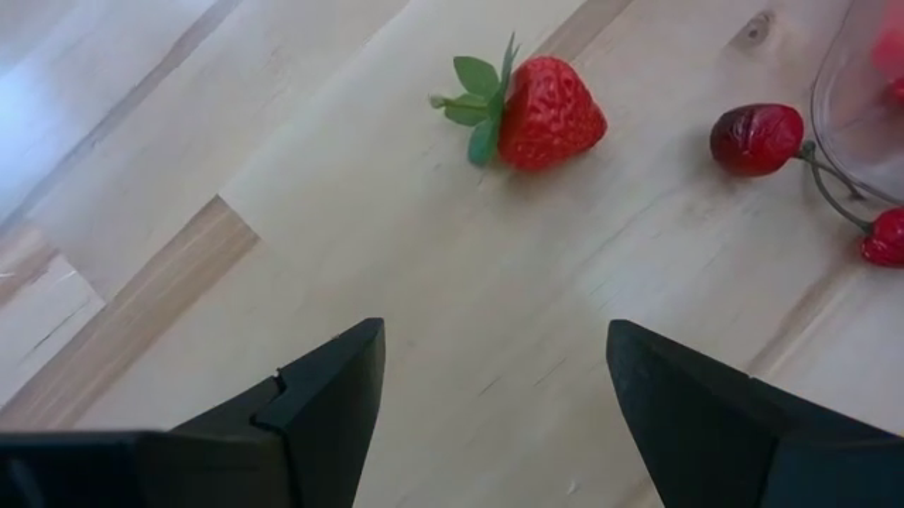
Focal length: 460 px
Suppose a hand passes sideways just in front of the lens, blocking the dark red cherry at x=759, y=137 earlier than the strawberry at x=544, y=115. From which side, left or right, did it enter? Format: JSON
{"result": "right"}
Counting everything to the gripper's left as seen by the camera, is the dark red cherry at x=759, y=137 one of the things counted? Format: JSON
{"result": "no"}
